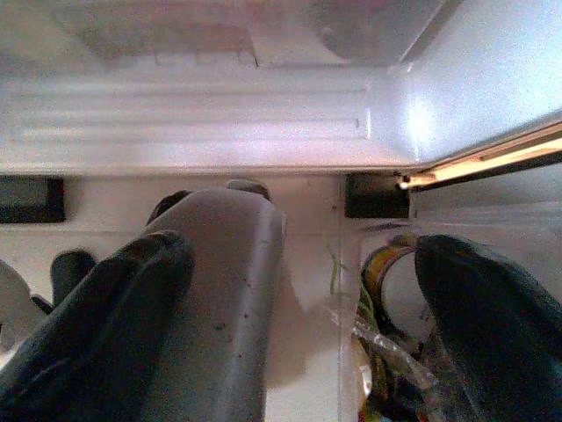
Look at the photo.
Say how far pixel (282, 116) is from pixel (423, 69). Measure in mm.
about 168 mm
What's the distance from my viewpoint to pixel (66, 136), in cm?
about 45.1 cm
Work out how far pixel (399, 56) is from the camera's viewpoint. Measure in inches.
about 15.7 in
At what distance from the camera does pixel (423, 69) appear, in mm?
about 397 mm
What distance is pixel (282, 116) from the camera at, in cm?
about 43.4 cm
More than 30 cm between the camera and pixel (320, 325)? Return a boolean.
true
